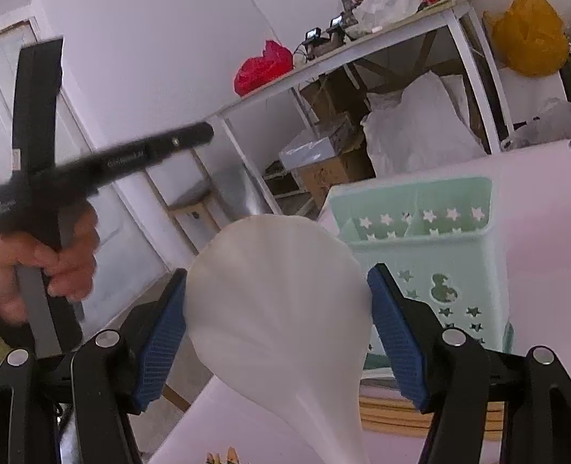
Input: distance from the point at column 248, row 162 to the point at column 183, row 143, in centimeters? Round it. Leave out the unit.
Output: 137
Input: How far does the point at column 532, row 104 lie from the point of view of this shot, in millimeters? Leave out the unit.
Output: 1187
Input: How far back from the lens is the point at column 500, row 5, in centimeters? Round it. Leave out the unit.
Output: 127
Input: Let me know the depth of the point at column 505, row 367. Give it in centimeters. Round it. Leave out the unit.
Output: 7
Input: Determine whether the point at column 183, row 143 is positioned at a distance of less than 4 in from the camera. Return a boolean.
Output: false
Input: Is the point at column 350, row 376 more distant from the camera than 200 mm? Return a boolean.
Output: false
